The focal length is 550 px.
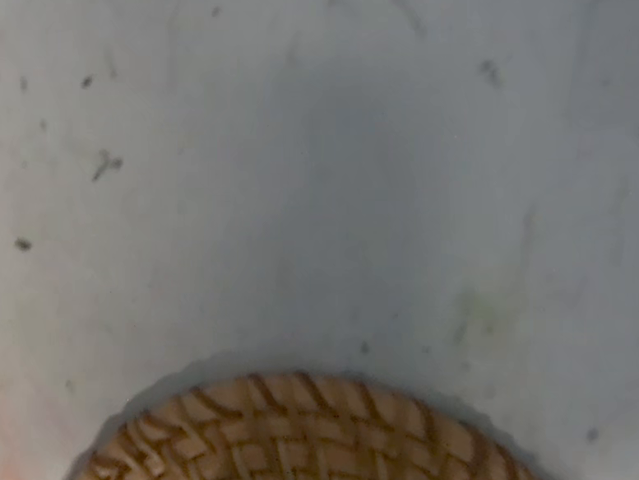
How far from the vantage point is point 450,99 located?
0.277ft

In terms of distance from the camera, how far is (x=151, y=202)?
0.087m

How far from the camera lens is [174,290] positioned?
0.090 m

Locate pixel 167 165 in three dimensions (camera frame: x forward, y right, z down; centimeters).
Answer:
(8.6, -2.5, -1.1)

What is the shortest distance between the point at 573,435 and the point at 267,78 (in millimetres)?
70

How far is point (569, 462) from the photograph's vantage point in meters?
0.098

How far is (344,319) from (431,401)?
0.73 inches

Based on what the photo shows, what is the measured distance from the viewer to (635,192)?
88mm

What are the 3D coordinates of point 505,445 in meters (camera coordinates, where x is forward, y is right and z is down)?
(0.097, 0.028, 0.031)

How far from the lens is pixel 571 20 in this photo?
0.082 meters

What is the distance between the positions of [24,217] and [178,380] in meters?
0.037

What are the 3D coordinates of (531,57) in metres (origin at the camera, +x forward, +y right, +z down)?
(0.083, 0.028, -0.024)

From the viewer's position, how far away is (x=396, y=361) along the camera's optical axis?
0.094 m

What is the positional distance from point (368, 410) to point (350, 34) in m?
0.054

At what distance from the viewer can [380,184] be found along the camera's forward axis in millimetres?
87

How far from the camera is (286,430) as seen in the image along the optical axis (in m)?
0.093

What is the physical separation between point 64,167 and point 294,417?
5.4cm
